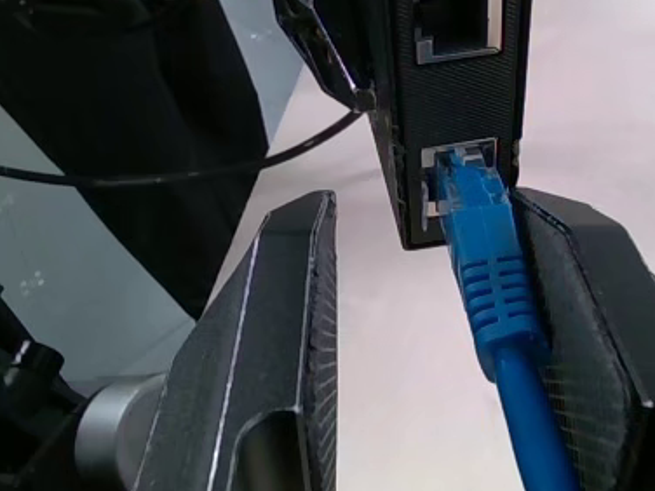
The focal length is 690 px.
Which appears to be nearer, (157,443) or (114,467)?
(157,443)

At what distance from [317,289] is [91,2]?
28.1cm

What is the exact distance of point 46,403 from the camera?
1.992 feet

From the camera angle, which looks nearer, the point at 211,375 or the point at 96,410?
the point at 211,375

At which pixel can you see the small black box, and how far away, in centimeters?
[439, 6], 9.3 centimeters

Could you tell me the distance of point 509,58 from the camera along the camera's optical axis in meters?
0.10

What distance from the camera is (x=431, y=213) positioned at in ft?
0.37

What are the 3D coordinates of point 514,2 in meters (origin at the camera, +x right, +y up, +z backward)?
(0.026, 0.034, -0.092)

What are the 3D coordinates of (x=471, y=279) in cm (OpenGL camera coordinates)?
(1.8, -0.4, -8.7)

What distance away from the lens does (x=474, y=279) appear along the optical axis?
0.09 m

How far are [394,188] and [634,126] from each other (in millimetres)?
192

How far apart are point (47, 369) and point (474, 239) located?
589 millimetres

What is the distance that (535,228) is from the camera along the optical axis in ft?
0.28

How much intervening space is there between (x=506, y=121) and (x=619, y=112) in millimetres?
199

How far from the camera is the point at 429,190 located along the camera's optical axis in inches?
4.36

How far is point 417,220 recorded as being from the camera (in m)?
0.12

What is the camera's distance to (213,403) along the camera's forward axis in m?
0.06

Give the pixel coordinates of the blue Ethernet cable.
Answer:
(502, 303)

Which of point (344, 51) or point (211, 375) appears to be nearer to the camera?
point (211, 375)
